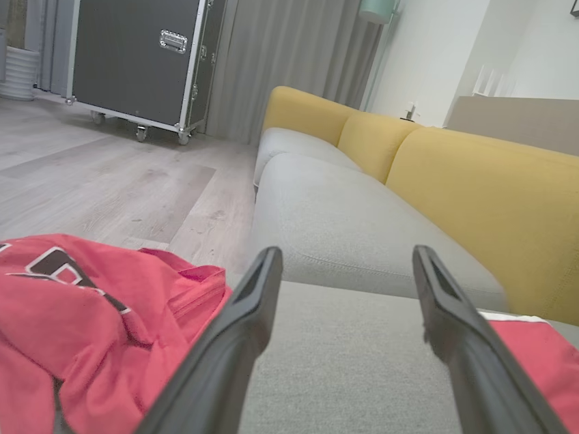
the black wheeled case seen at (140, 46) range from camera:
228 cm
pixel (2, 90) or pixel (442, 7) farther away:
pixel (2, 90)
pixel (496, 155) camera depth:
94 cm
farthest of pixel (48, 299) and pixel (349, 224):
pixel (349, 224)
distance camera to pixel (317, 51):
336 cm
